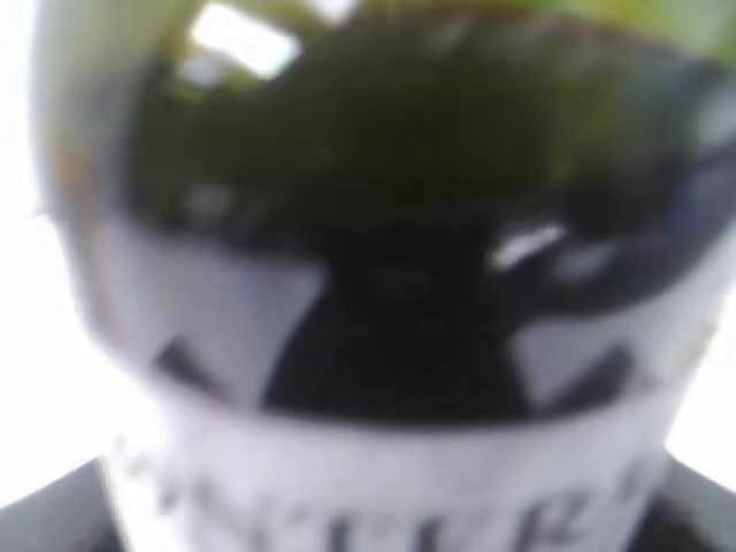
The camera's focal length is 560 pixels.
Now determine: point (0, 252) or point (660, 514), which is farther from the camera? Reply in plain English.
Comparing point (660, 514) and point (0, 252), the more distant object is point (0, 252).
Find the depth of point (699, 530). Measure in meters. Reply in plain English.
Point (699, 530) appears at a camera distance of 0.07 m.
How far is point (0, 252) from point (699, 530)? Measure in meters. Reply in plain English.
The distance from point (0, 252) to point (699, 530) is 0.30 m.
